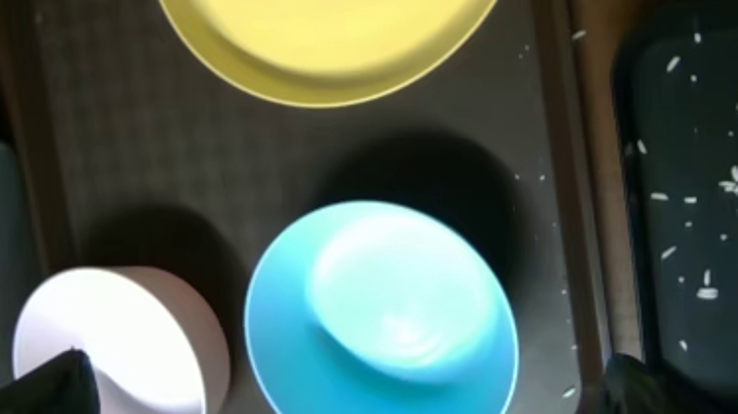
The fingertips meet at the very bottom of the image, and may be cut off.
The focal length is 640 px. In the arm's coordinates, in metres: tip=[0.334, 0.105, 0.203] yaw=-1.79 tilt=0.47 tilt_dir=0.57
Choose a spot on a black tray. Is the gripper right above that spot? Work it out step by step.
Black tray: at (198, 164)
Spot straight below the gripper: (499, 208)
Error right in the image ≈ -0.157 m
Error up in the image ≈ 0.014 m
Image right, in the arm's axes = (cos(yaw), sin(yaw)) = (cos(-1.79), sin(-1.79)) = (-0.217, -0.976)
Image up, in the arm's axes = (-sin(yaw), cos(yaw)) = (0.976, -0.217)
Move = error right × image right + error up × image up = -0.157 × (-0.217, -0.976) + 0.014 × (0.976, -0.217) = (0.048, 0.150) m
New position = tip + move = (0.334, 0.105) + (0.048, 0.150) = (0.382, 0.255) m
Length of the move = √(0.048² + 0.150²) = 0.157 m
Lined up (within 0.02 m)? 0.157 ≥ 0.02, so no
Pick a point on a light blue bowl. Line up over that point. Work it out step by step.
Light blue bowl: at (377, 314)
Spot straight below the gripper: (499, 208)
Error right in the image ≈ -0.056 m
Error up in the image ≈ -0.056 m
Image right, in the arm's axes = (cos(yaw), sin(yaw)) = (cos(-1.79), sin(-1.79)) = (-0.217, -0.976)
Image up, in the arm's axes = (-sin(yaw), cos(yaw)) = (0.976, -0.217)
Move = error right × image right + error up × image up = -0.056 × (-0.217, -0.976) + (-0.056) × (0.976, -0.217) = (-0.043, 0.067) m
New position = tip + move = (0.334, 0.105) + (-0.043, 0.067) = (0.291, 0.172) m
Length of the move = √((-0.043)² + 0.067²) = 0.080 m
Already lined up (within 0.02 m)? 0.080 ≥ 0.02, so no
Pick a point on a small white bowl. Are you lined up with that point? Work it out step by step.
Small white bowl: at (129, 314)
Spot straight below the gripper: (499, 208)
Error right in the image ≈ -0.195 m
Error up in the image ≈ -0.069 m
Image right, in the arm's axes = (cos(yaw), sin(yaw)) = (cos(-1.79), sin(-1.79)) = (-0.217, -0.976)
Image up, in the arm's axes = (-sin(yaw), cos(yaw)) = (0.976, -0.217)
Move = error right × image right + error up × image up = -0.195 × (-0.217, -0.976) + (-0.069) × (0.976, -0.217) = (-0.025, 0.205) m
New position = tip + move = (0.334, 0.105) + (-0.025, 0.205) = (0.309, 0.310) m
Length of the move = √((-0.025)² + 0.205²) = 0.207 m
Lined up (within 0.02 m)? 0.207 ≥ 0.02, so no
